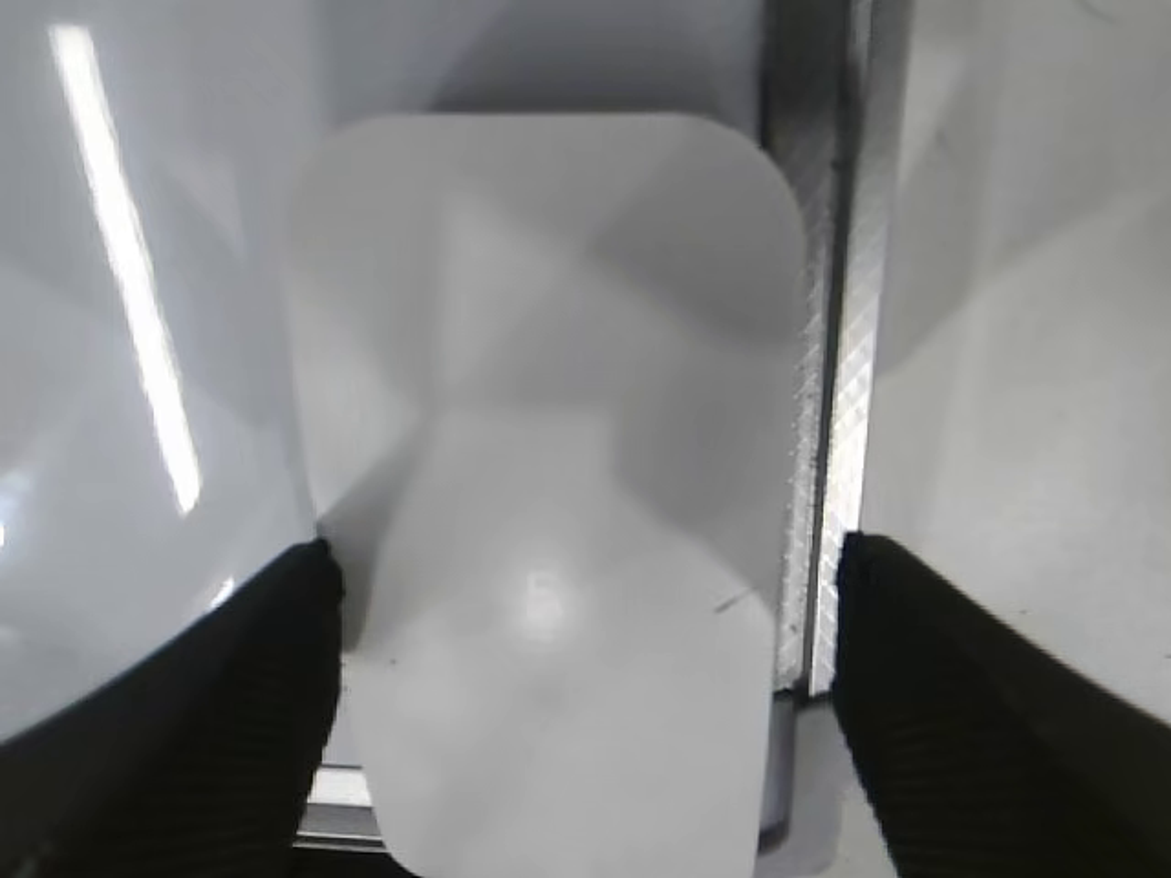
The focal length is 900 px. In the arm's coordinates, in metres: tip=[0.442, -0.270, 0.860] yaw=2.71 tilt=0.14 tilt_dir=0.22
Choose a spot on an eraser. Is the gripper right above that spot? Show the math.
Eraser: at (549, 494)
Going straight down, the gripper lands at: (581, 594)
Gap right in the image ≈ -0.004 m
Gap up in the image ≈ 0.017 m
Image right, in the arm's axes = (cos(yaw), sin(yaw)) = (cos(2.71), sin(2.71)) = (-0.908, 0.418)
Image up, in the arm's axes = (-sin(yaw), cos(yaw)) = (-0.418, -0.908)
Move = gap right × image right + gap up × image up = -0.004 × (-0.908, 0.418) + 0.017 × (-0.418, -0.908) = (-0.003, -0.017) m
Goal = tip + move = (0.442, -0.270) + (-0.003, -0.017) = (0.439, -0.287) m
Distance to move = √((-0.003)² + (-0.017)²) = 0.017 m
Lined up (within 0.02 m)? 0.017 < 0.02, so yes
